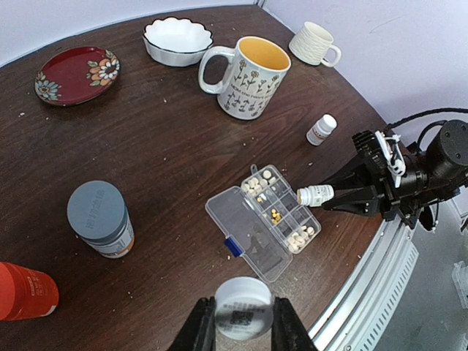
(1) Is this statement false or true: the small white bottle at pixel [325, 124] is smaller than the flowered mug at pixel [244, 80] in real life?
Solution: True.
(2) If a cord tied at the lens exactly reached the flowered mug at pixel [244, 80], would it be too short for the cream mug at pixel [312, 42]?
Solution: Yes.
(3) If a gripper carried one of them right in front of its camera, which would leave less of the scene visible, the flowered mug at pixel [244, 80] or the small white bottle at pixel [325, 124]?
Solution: The flowered mug.
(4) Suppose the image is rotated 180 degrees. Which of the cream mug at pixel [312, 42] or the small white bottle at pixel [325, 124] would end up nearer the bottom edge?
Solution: The cream mug.
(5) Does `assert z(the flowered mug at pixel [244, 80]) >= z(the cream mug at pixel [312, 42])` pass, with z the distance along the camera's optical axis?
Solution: No.
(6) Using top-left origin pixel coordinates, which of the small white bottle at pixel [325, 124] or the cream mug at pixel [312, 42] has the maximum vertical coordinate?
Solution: The small white bottle.
